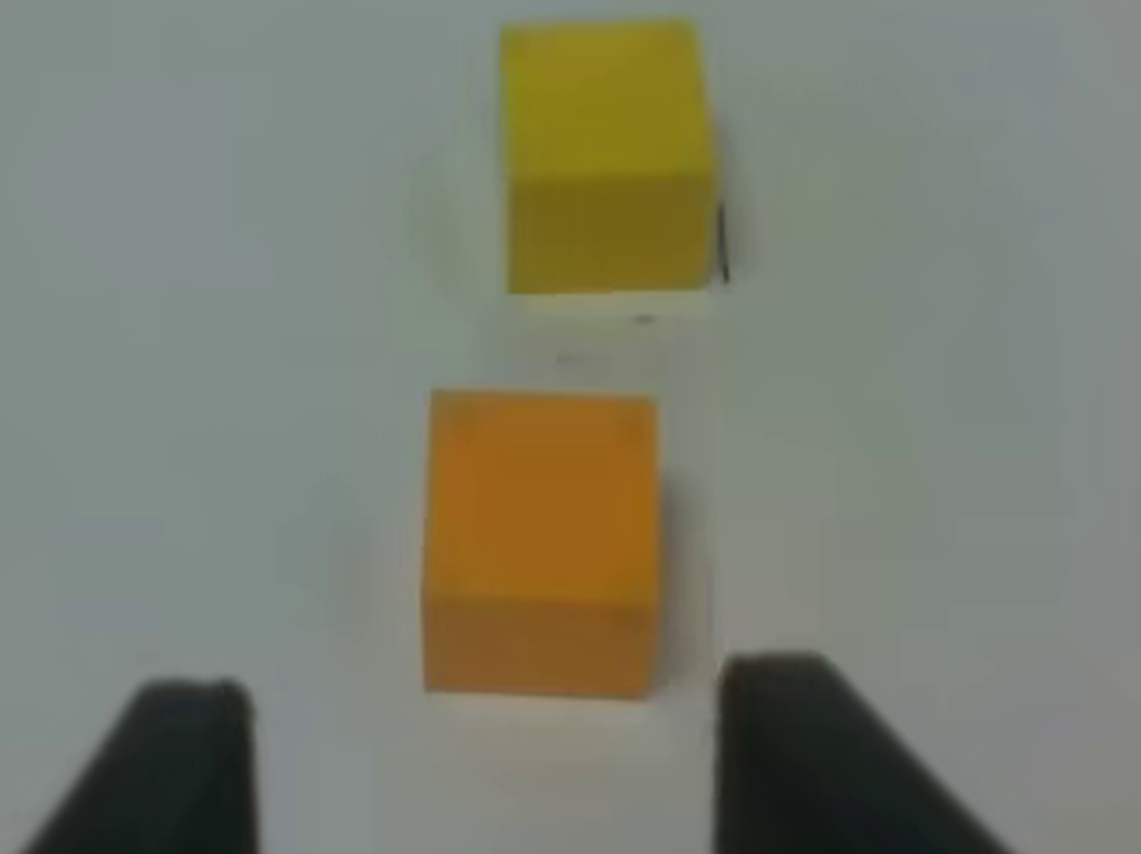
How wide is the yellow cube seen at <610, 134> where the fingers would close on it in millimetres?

40 millimetres

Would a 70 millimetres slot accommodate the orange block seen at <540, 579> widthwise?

yes

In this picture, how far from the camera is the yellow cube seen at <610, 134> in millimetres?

411 millimetres

